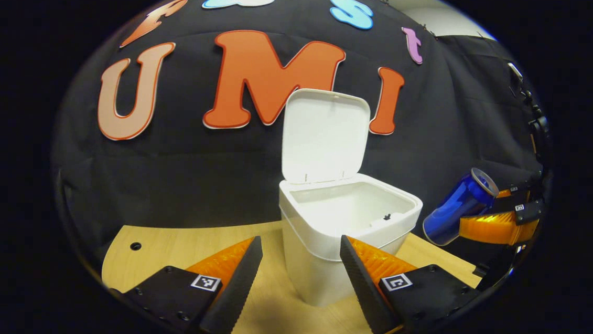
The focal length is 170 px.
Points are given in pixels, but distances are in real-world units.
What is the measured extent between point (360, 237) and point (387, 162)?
512 millimetres

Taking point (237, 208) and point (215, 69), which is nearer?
point (215, 69)

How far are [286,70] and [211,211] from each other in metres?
0.508

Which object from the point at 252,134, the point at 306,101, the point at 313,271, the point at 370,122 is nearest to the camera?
the point at 313,271

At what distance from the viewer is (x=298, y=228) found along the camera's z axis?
0.209 m

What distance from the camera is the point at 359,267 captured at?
8.7 centimetres

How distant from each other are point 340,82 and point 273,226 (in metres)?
0.580

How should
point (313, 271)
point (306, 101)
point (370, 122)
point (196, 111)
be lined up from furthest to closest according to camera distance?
point (370, 122)
point (196, 111)
point (306, 101)
point (313, 271)

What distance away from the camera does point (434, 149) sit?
2.118 ft

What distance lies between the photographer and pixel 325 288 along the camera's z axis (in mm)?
190

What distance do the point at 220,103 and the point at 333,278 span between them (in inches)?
17.89

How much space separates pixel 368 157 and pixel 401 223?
0.388 m

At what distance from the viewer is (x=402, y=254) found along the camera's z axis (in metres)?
0.379

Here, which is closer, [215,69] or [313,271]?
[313,271]

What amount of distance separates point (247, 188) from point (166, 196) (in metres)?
0.259

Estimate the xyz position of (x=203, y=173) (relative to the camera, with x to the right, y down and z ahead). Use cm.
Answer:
(-25.2, 1.8, 40.4)

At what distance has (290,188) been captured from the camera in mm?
303

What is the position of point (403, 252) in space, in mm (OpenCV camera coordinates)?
(340, 309, 386)

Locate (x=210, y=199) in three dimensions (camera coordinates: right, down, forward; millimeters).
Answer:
(-256, 109, 445)

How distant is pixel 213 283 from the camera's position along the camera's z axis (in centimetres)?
6.0

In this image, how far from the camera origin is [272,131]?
437mm

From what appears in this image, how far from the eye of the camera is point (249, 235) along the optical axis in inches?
20.27

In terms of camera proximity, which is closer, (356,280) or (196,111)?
(356,280)
